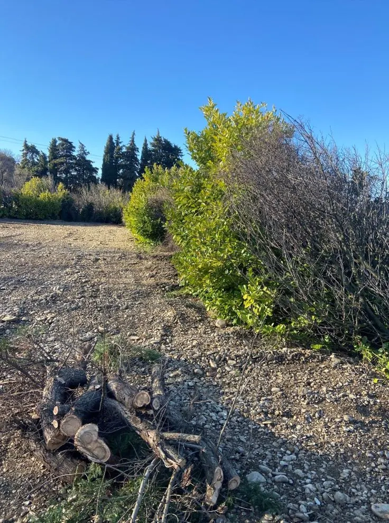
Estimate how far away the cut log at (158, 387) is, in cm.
238.1
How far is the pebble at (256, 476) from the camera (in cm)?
206.4
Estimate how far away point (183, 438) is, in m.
1.857
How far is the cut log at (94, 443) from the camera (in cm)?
183.8
